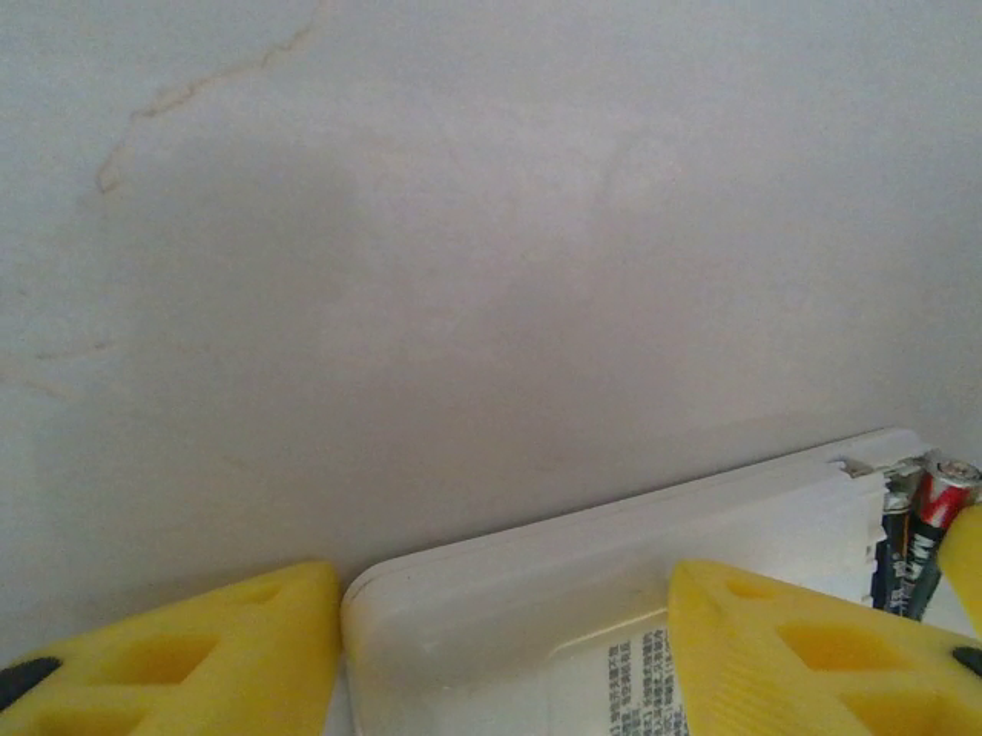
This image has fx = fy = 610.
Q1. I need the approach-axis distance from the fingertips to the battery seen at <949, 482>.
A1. 1.0in.

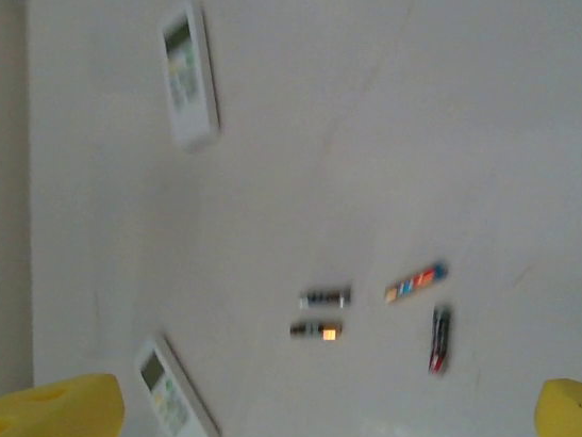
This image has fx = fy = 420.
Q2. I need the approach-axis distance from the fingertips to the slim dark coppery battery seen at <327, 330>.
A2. 7.2in.

